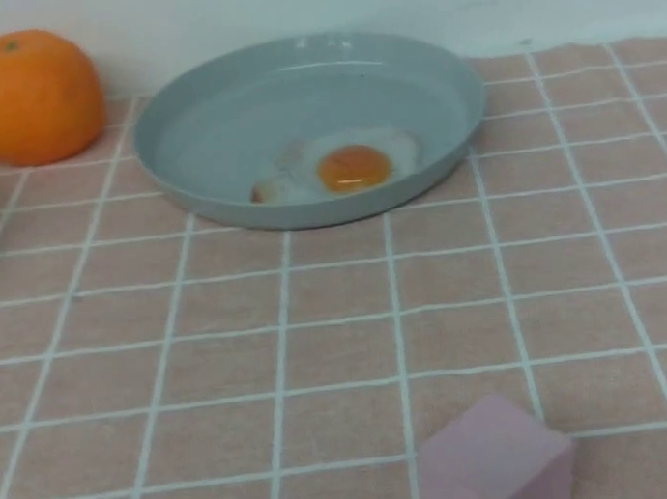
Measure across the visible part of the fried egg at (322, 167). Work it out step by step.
Actual size ≈ 8.9 cm
Opposite edges: (254, 185), (418, 144)
Apparent size = √((418 - 254)² + (185 - 144)²) = 169 px
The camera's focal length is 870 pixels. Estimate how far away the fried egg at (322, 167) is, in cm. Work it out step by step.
Distance from the camera = focal length × actual size / apparent size = 870 × 8.9 / 169 = 45.8 cm
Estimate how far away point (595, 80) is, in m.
0.51
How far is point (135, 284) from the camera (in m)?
0.40
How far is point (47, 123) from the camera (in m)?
0.47
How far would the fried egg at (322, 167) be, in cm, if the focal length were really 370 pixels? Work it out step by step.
Distance from the camera = focal length × actual size / apparent size = 370 × 8.9 / 169 = 19.5 cm
